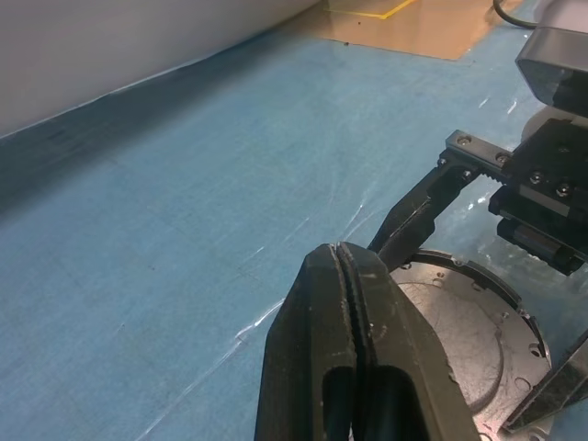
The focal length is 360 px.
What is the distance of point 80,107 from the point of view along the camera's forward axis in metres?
0.460

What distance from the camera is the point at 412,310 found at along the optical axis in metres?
0.071

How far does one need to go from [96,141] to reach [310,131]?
238 mm

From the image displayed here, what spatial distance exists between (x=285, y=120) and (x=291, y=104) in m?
0.034

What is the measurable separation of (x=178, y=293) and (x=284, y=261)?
0.230ft

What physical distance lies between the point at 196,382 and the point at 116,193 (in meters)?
0.201

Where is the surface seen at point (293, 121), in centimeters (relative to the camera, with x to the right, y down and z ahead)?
(-0.2, -9.9, 35.5)

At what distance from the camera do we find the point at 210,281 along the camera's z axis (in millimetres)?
231

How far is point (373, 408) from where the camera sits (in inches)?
2.51

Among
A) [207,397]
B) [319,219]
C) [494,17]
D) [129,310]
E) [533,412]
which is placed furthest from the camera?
[494,17]

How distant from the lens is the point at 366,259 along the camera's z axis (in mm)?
83

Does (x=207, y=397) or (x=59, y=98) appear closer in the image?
(x=207, y=397)

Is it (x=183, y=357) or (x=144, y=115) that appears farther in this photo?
(x=144, y=115)

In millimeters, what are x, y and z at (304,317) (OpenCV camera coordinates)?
(2, 19, 71)

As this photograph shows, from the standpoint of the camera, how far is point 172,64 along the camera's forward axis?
20.26 inches

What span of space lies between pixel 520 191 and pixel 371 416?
120 mm

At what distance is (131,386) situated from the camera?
0.624 ft

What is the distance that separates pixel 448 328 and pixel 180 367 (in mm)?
139

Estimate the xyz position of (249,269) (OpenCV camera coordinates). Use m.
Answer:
(-0.030, 0.031, 0.233)

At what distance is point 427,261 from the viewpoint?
18.2 centimetres

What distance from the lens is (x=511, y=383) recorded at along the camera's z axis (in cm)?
14.4

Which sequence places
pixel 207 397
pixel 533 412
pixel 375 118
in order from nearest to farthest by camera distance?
pixel 533 412, pixel 207 397, pixel 375 118

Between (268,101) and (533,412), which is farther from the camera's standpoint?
(268,101)
